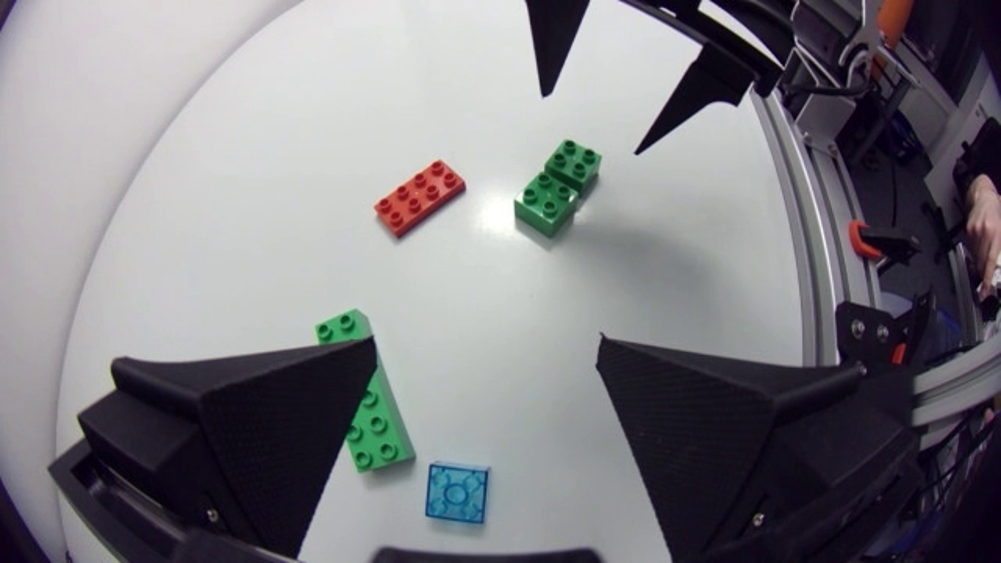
Question: Assess: is the green square brick near (548, 200) narrow enough for a finger spread of 1 cm? Return a boolean.
Answer: false

Question: how far and which way, in camera directions (left/right, up/down, forward/back), is the blue brick near (457, 482) from the green square brick near (548, 200)?
Answer: left 5.5 cm, down 15.2 cm and back 6.7 cm

